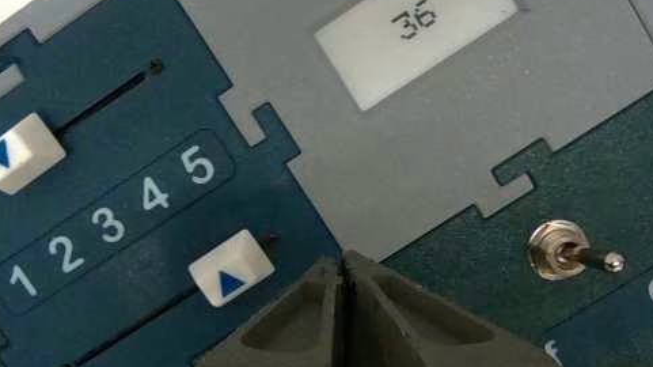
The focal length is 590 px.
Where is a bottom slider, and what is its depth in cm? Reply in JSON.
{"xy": [231, 267], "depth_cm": 15.2}
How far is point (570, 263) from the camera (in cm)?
15.4
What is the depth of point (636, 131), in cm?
15.7
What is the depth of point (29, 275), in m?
0.163
